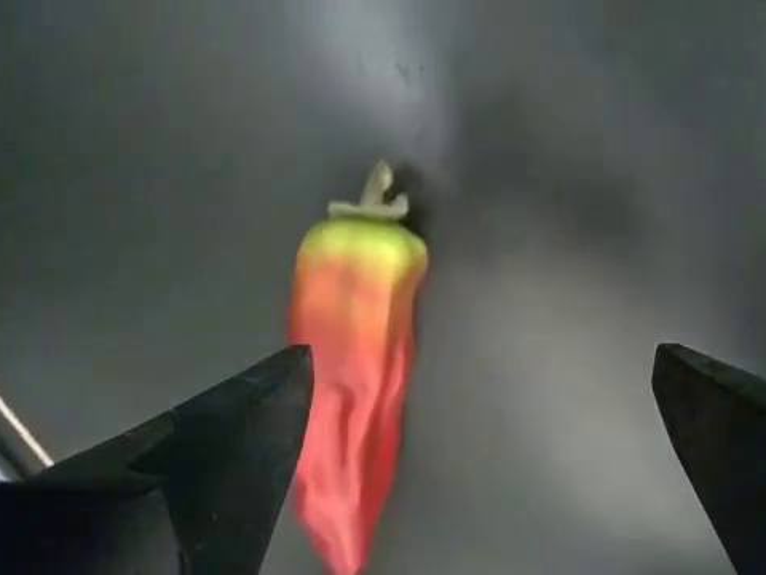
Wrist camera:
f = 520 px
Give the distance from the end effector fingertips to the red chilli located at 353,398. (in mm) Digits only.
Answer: 67
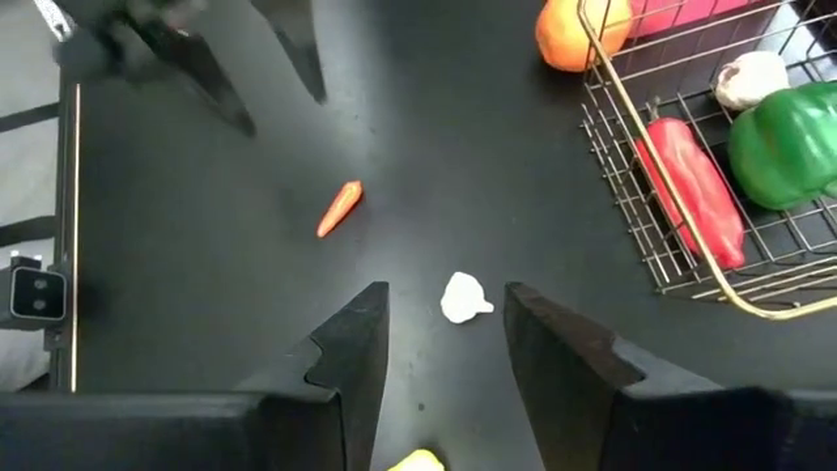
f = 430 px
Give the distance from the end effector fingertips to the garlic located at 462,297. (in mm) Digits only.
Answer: 204
